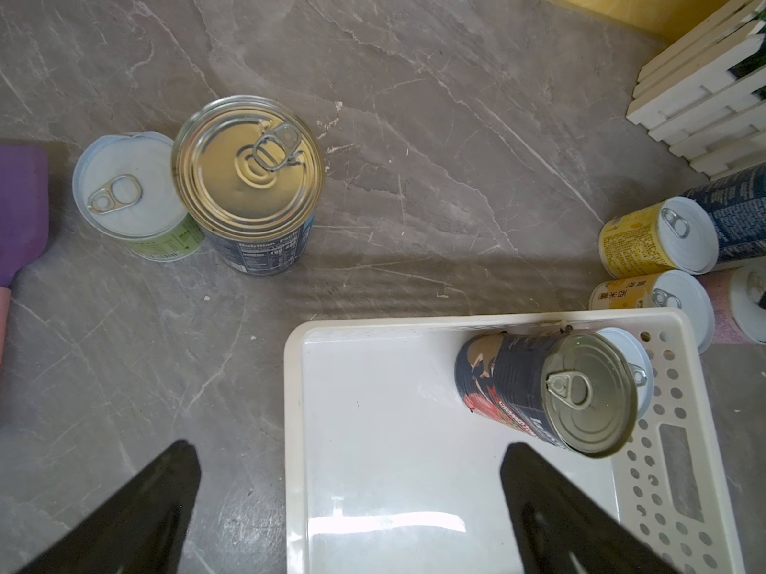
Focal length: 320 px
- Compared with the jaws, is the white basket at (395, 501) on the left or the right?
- right
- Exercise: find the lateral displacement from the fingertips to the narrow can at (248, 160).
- left: 2.3 inches
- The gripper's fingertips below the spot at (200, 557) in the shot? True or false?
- false
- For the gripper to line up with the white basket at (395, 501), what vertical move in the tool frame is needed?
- down: 7.7 inches
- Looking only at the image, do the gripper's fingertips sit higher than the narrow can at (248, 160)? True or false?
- false
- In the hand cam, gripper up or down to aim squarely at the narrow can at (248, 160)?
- up
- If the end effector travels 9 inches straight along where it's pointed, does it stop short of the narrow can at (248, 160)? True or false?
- false
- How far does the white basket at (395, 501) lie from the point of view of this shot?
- 10.8 inches
